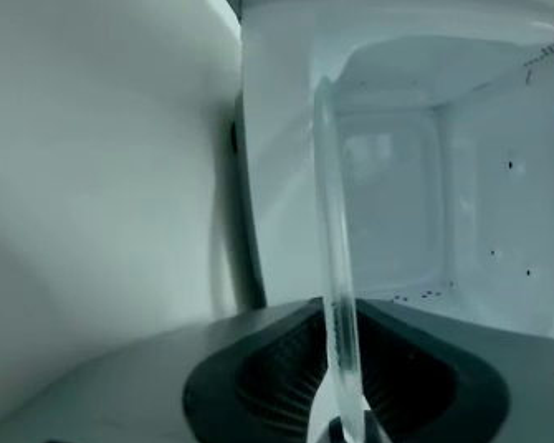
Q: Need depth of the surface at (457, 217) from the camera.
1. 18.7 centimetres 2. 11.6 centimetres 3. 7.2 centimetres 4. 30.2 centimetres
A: 4
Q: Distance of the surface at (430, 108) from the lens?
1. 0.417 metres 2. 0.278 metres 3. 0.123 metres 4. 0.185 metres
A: 2
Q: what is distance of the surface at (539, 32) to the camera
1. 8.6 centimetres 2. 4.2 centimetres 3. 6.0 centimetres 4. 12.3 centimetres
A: 3
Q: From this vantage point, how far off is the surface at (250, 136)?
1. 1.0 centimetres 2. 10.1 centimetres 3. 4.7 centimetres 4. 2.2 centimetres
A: 2
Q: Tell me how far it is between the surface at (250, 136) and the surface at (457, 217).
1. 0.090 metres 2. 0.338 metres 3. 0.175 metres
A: 2
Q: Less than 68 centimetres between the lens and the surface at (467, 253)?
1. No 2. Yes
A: 2
